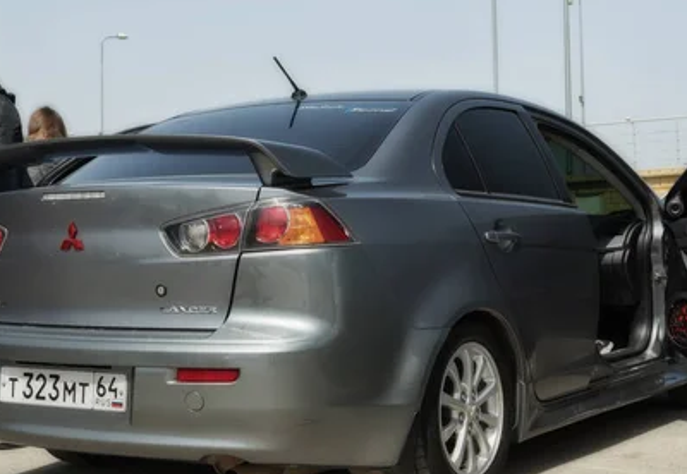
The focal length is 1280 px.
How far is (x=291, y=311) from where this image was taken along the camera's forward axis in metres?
3.91

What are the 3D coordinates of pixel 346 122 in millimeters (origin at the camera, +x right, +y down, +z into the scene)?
(10, -423, 4770)

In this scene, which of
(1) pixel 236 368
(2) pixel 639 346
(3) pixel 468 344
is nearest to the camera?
(1) pixel 236 368

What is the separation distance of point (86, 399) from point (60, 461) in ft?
4.79

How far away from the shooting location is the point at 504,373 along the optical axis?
15.7ft

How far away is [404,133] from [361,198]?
547 mm

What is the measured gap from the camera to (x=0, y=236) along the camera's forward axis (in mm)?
4442

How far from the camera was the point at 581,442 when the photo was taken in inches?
231

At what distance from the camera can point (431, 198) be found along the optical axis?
4.47 m

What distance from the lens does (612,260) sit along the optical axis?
6.19 meters

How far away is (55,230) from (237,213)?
0.69 meters

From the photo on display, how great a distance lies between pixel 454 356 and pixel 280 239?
33.5 inches

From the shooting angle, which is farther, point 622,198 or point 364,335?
point 622,198

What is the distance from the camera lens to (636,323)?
614cm

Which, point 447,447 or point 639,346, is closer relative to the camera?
point 447,447

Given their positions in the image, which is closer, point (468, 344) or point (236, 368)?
point (236, 368)

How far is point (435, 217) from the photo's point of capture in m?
4.42

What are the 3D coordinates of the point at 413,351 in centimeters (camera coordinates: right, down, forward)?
(23, 37, 417)

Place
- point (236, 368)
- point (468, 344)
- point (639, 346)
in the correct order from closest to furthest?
1. point (236, 368)
2. point (468, 344)
3. point (639, 346)

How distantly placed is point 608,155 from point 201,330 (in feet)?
9.50

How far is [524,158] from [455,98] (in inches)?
19.3

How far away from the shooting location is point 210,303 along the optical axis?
3.96 m

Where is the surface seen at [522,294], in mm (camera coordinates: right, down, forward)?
(679, 218, 4839)
